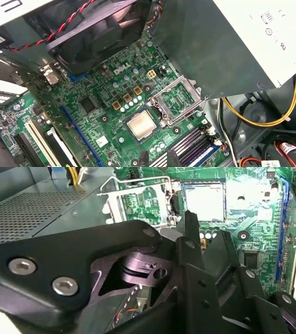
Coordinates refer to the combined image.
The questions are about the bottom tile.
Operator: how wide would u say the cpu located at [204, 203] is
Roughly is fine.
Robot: 4 centimeters
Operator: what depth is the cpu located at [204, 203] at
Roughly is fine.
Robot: 25 centimeters
